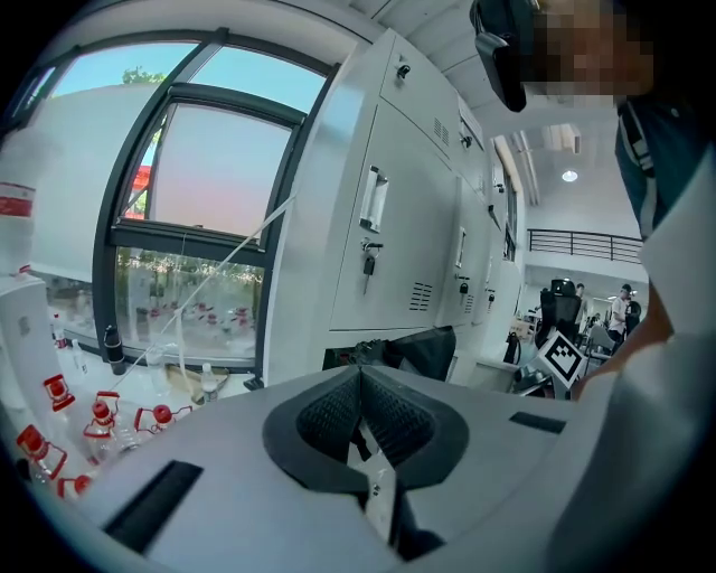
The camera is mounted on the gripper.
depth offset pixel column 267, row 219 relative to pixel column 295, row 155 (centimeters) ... -23
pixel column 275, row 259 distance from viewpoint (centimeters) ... 80
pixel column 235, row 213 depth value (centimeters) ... 76
